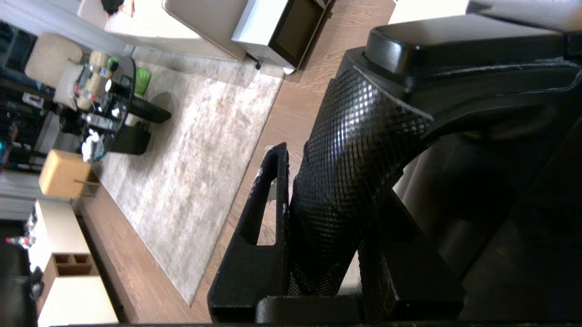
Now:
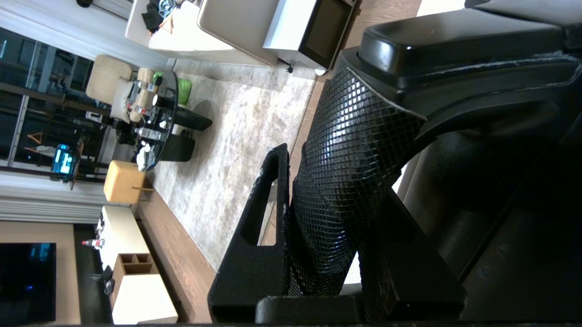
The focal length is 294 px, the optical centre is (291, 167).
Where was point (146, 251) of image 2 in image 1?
[86, 251]
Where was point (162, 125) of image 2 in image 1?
[114, 113]
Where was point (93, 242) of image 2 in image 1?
[21, 240]
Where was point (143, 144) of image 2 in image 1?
[91, 133]
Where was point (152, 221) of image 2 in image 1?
[95, 219]
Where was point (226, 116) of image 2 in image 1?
[187, 110]
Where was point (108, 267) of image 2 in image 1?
[37, 268]
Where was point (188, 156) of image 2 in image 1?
[142, 150]
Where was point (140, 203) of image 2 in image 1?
[83, 198]
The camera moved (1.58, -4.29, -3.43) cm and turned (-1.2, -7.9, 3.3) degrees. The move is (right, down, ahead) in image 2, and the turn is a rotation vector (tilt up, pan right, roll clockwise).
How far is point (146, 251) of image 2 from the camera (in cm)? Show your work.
Match in image 1: (86, 251)
Lens distortion: small
Corrected for the turn = (86, 251) rotated by (1.2, 7.9, -3.3) degrees = (147, 248)
Parallax in y = 248 - 251 = -3 px, too small to triangulate
Depth: about 309.9 cm
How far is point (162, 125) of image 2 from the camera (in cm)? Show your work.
Match in image 1: (114, 113)
Lens distortion: small
Corrected for the turn = (114, 113) rotated by (1.2, 7.9, -3.3) degrees = (162, 119)
Parallax in y = 119 - 125 = -6 px, too small to triangulate
Depth: about 241.7 cm
